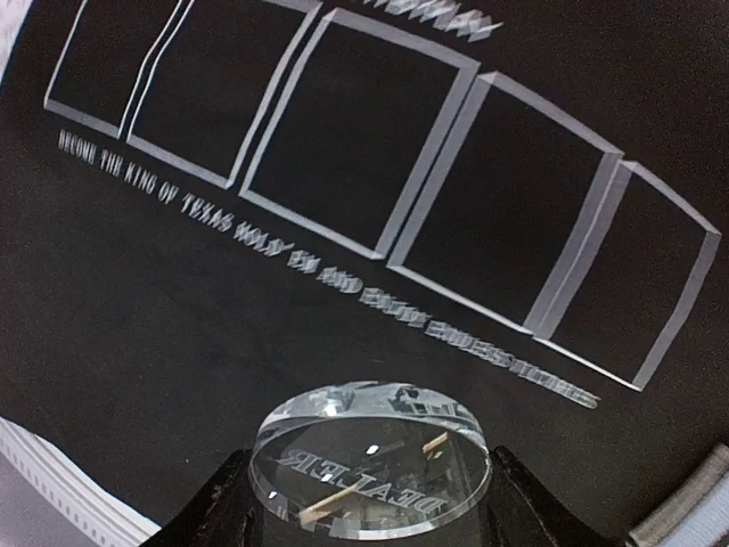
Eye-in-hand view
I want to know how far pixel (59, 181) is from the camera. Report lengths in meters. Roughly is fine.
Around 0.18 meters.
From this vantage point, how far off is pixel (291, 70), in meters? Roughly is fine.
Looks like 0.15 meters.
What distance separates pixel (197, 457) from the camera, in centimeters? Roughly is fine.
Around 20 centimeters.
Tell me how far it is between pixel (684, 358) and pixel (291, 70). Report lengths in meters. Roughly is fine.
That's roughly 0.25 meters.
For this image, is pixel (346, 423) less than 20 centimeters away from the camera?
Yes.
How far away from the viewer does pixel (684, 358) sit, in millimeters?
157 millimeters, roughly.
